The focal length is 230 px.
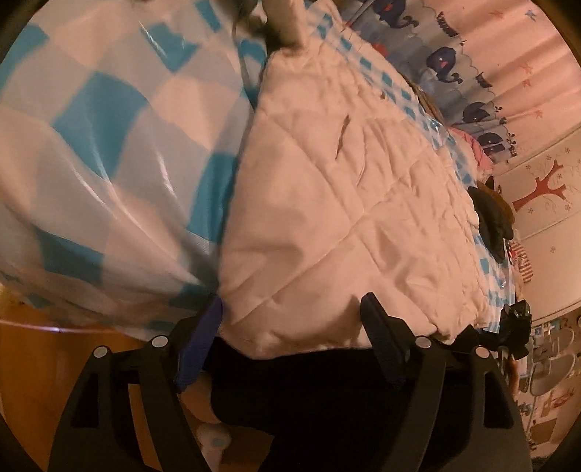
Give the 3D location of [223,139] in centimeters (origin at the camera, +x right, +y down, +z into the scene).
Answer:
(-4.3, -6.2, 13.4)

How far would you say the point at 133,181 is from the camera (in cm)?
9.5

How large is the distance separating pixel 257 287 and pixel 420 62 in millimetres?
1313

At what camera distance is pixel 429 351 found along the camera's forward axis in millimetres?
67

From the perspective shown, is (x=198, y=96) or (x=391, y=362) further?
(x=198, y=96)

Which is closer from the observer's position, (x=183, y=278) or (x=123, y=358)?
(x=123, y=358)

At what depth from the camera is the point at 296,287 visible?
0.12 m

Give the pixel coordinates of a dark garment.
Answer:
[491, 222]

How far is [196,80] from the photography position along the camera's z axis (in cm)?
12.2

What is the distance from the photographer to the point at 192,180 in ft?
0.38

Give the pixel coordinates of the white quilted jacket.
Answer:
(346, 204)

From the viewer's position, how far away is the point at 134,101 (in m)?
0.09

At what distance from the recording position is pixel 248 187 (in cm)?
12.7

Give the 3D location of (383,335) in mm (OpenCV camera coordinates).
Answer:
(42, 45, 91)

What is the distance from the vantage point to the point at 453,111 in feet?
3.13

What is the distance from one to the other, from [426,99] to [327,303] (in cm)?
117.1

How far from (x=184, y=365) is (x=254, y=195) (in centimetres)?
9.3

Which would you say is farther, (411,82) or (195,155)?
(411,82)

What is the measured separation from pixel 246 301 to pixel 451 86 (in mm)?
1445

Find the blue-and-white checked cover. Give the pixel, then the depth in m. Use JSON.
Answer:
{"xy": [108, 152], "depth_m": 0.083}

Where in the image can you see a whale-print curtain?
[449, 64]
